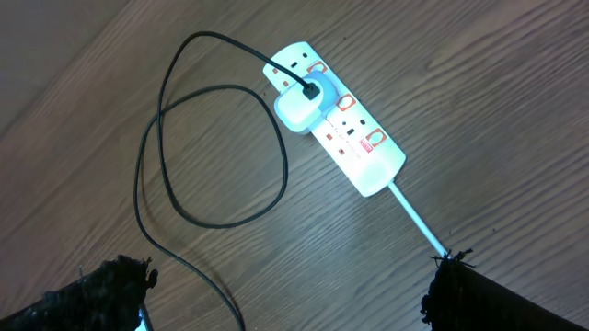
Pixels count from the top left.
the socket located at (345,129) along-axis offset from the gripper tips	10.1 inches.
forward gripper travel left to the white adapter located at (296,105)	10.0 inches.
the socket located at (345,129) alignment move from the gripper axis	Right by 2.4 inches, down by 1.4 inches.
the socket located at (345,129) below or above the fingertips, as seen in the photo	Above.
